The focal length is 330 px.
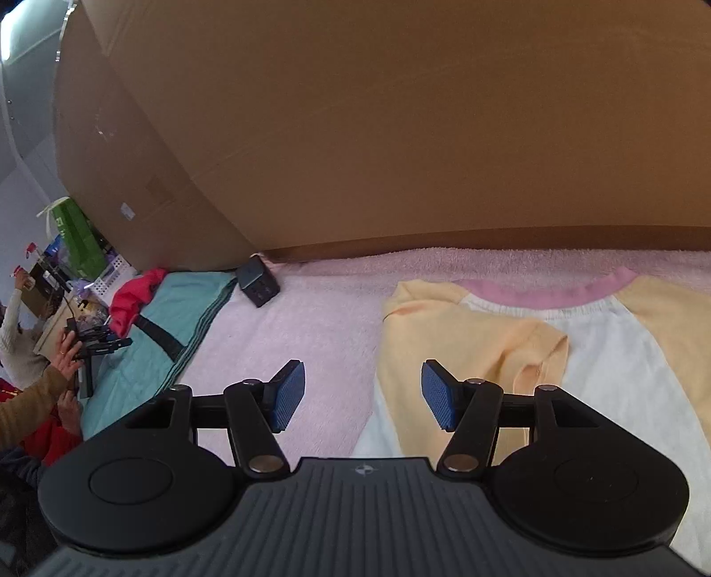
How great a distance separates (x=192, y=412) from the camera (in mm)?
76

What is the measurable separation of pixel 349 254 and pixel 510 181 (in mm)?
200

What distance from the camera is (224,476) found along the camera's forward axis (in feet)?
0.173

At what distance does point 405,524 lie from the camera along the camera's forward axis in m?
0.044

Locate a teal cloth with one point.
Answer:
(178,320)

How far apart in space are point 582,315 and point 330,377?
20.1 cm

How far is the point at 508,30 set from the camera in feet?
0.406

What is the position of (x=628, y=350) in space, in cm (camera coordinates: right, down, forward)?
(15.7, 3.2, 14.7)

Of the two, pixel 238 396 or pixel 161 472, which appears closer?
pixel 161 472

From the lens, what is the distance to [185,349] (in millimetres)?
456

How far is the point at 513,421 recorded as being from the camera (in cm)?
8.2

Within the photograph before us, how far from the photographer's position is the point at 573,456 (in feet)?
0.178

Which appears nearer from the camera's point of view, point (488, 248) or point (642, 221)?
point (642, 221)

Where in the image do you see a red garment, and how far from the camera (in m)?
(133, 298), 0.750 m

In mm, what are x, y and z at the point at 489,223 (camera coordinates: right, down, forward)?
(102, -59, 248)

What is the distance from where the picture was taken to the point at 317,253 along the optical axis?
0.391m

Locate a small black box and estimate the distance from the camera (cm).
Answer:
(259, 284), 39.8 cm

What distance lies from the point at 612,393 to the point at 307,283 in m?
0.330

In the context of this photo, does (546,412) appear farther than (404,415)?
No

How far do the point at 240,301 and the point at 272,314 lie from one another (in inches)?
3.71
